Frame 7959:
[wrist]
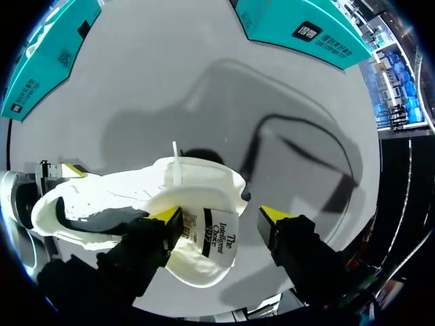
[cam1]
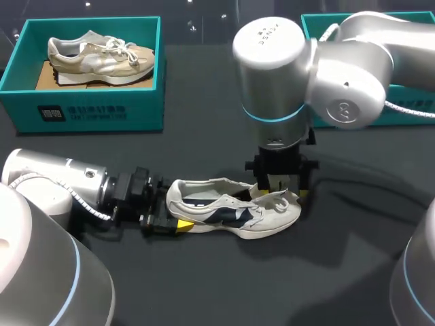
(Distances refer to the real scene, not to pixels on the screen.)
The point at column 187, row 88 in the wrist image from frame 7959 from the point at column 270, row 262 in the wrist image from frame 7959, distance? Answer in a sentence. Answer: The 3D distance between the point at column 187, row 88 in the wrist image from frame 7959 and the point at column 270, row 262 in the wrist image from frame 7959 comes to 34.6 cm.
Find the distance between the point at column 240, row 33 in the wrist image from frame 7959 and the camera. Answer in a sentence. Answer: Seen from the camera, the point at column 240, row 33 in the wrist image from frame 7959 lies at a depth of 20.9 cm.
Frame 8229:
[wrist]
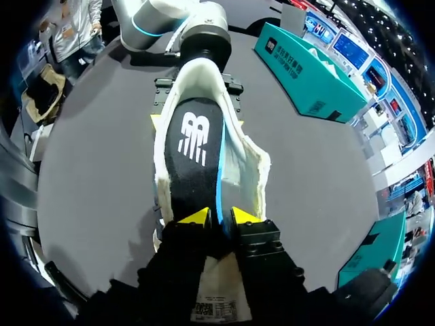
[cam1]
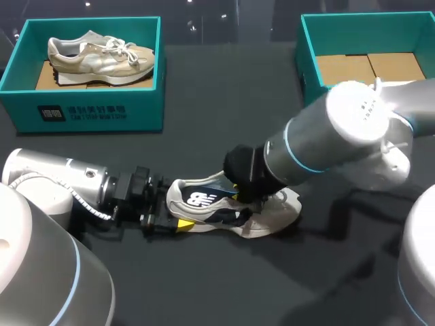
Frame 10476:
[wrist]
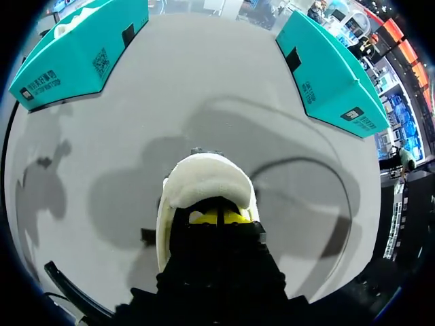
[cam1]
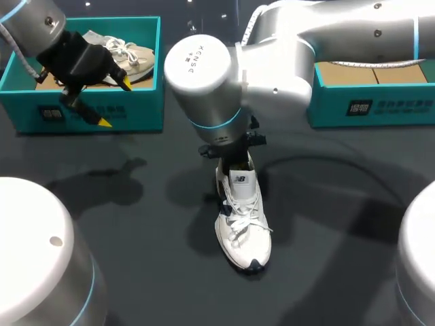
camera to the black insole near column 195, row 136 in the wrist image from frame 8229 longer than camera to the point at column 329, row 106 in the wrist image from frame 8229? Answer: No.
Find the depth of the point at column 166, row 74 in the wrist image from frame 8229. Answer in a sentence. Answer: The point at column 166, row 74 in the wrist image from frame 8229 is at a depth of 27.3 cm.
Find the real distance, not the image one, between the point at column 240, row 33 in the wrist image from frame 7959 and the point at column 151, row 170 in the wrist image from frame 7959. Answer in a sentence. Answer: The distance of the point at column 240, row 33 in the wrist image from frame 7959 from the point at column 151, row 170 in the wrist image from frame 7959 is about 29.9 cm.
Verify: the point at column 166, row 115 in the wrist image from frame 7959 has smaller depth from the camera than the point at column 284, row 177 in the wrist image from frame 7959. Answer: Yes.
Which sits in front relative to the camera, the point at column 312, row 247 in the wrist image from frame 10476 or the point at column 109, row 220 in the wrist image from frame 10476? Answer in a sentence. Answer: Measured from the camera, the closer of the point at column 312, row 247 in the wrist image from frame 10476 and the point at column 109, row 220 in the wrist image from frame 10476 is the point at column 109, row 220 in the wrist image from frame 10476.
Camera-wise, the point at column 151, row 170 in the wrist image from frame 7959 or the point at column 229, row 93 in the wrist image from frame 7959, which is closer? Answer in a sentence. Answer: In the depth comparison of the point at column 151, row 170 in the wrist image from frame 7959 and the point at column 229, row 93 in the wrist image from frame 7959, the closer one is the point at column 151, row 170 in the wrist image from frame 7959.
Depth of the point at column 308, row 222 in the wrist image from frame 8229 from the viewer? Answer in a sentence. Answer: The estimated depth of the point at column 308, row 222 in the wrist image from frame 8229 from the camera is 19.5 cm.
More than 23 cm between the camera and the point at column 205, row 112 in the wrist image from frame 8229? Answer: No.
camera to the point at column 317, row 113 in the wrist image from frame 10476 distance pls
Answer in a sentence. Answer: The scene depth at the point at column 317, row 113 in the wrist image from frame 10476 is 24.0 cm.
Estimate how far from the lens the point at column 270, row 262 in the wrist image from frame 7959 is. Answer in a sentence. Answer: The z-distance from the camera to the point at column 270, row 262 in the wrist image from frame 7959 is 21.6 cm.
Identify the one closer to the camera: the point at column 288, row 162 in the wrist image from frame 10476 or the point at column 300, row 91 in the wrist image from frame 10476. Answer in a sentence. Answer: For the point at column 288, row 162 in the wrist image from frame 10476 versus the point at column 300, row 91 in the wrist image from frame 10476, closer to the camera is the point at column 288, row 162 in the wrist image from frame 10476.
